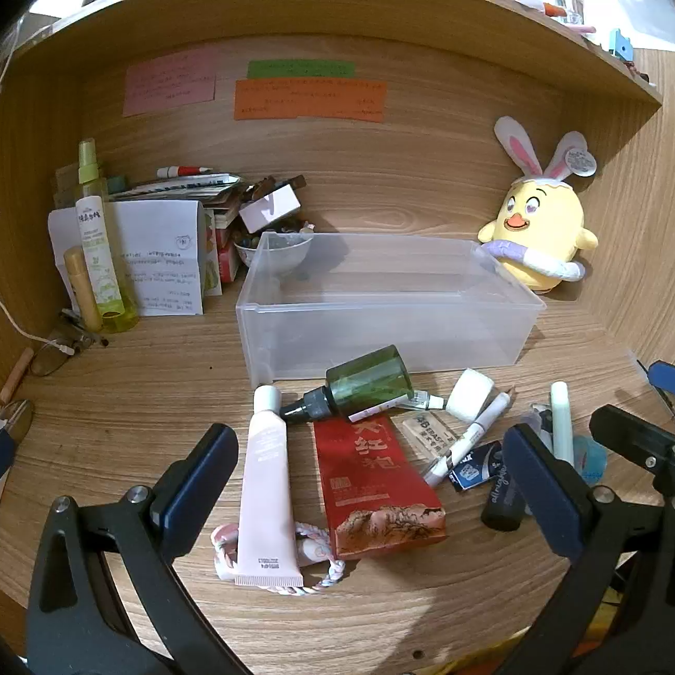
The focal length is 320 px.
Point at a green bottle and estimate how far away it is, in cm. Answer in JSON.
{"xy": [375, 378], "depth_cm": 20.7}
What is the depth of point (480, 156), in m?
0.431
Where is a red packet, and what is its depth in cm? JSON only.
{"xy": [380, 507], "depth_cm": 13.5}
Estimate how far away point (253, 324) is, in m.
0.213
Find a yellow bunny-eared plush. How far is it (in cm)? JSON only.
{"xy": [542, 214], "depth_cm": 37.1}
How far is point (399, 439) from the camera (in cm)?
22.3
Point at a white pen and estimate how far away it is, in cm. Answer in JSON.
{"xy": [504, 399], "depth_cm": 22.3}
